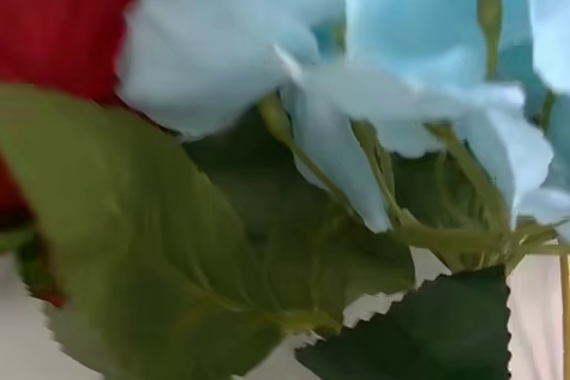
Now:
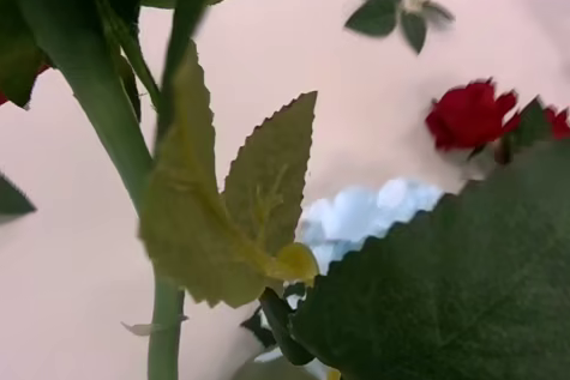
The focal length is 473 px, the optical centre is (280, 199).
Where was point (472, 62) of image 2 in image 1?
out of view
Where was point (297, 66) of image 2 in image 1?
out of view
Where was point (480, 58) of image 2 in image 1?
out of view
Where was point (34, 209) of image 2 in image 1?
out of view
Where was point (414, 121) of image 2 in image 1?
out of view
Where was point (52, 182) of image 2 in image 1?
out of view
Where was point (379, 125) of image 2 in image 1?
out of view
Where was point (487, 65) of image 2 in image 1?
out of view
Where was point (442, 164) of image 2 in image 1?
out of view
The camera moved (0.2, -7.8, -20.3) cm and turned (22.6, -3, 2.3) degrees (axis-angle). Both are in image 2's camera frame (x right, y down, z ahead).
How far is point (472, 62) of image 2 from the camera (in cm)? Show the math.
In image 1: out of view, so can't triangulate
Depth by eye ≈ 57.6 cm
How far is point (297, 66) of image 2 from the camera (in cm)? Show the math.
In image 1: out of view, so can't triangulate
Depth by eye ≈ 46.3 cm
